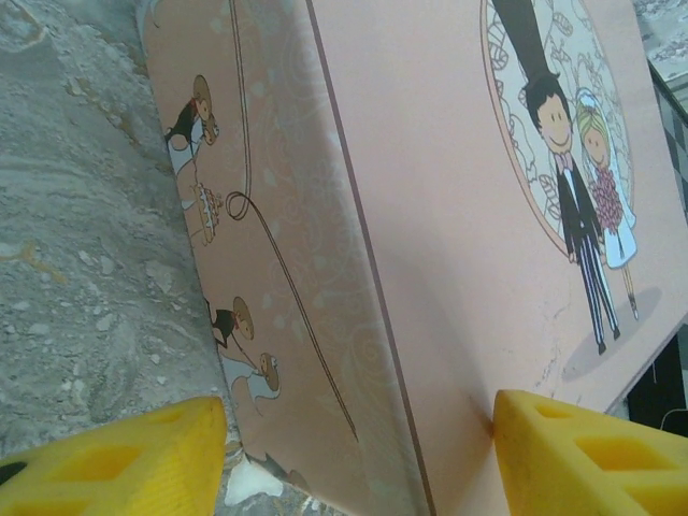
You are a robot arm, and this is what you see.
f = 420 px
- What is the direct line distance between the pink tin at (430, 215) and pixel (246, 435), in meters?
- That's roughly 0.096 m.
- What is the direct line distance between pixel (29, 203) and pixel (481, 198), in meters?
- That's roughly 0.122 m.
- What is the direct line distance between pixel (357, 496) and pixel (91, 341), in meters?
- That's roughly 0.086 m.
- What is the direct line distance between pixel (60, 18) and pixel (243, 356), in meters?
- That's roughly 0.117 m.
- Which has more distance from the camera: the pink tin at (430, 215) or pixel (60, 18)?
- Probably pixel (60, 18).
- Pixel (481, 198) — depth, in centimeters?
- Approximately 10.1 cm.
